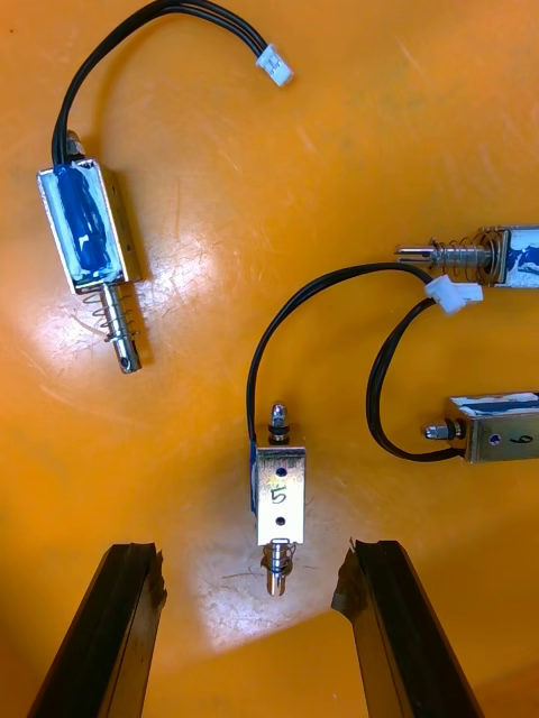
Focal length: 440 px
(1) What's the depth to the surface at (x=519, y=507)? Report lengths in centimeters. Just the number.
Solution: 14
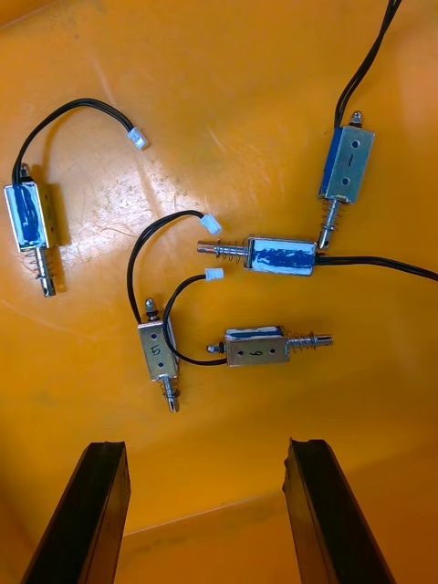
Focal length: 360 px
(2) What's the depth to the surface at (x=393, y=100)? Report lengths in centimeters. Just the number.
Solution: 16
